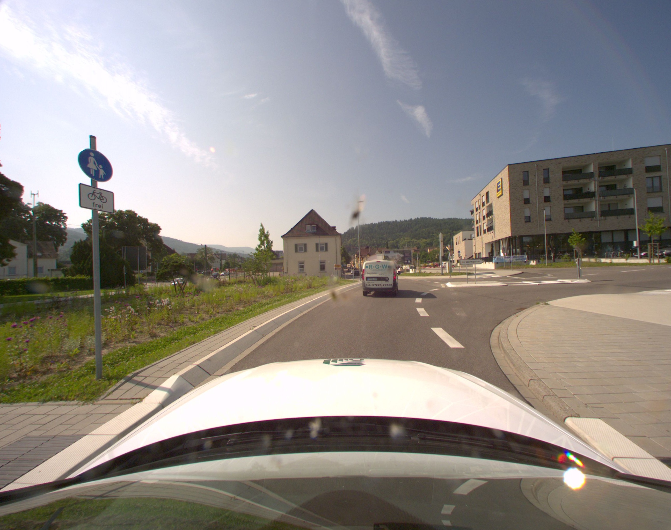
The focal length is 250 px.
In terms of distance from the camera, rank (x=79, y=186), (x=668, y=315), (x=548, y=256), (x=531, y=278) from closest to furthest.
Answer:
(x=79, y=186) → (x=668, y=315) → (x=531, y=278) → (x=548, y=256)

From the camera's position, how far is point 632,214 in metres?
38.3

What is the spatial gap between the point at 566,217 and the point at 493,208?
48.2 feet

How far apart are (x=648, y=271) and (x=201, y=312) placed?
30650mm

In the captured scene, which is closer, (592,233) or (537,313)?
(537,313)

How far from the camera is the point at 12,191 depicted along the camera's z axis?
80.9 feet

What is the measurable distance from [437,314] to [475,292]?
773 cm

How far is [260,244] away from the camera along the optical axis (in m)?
25.2

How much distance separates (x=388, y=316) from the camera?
24.7 ft

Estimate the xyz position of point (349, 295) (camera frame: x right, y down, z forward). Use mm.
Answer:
(495, 1704, 13666)

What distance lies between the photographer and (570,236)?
3382cm

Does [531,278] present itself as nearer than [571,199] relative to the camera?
Yes

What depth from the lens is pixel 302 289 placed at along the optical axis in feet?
54.8

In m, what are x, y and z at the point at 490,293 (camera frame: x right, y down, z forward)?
(8.07, 1.57, 13.45)

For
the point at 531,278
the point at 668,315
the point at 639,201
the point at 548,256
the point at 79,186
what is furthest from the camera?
the point at 639,201

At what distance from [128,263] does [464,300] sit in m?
48.4

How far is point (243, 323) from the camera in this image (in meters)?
6.17

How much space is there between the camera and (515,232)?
42298mm

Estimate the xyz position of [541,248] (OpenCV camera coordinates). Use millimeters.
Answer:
(36867, -2648, 45962)

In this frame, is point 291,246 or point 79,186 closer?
point 79,186

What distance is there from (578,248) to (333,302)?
143 feet

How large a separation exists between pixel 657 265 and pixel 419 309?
2846cm

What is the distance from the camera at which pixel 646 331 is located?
488 centimetres
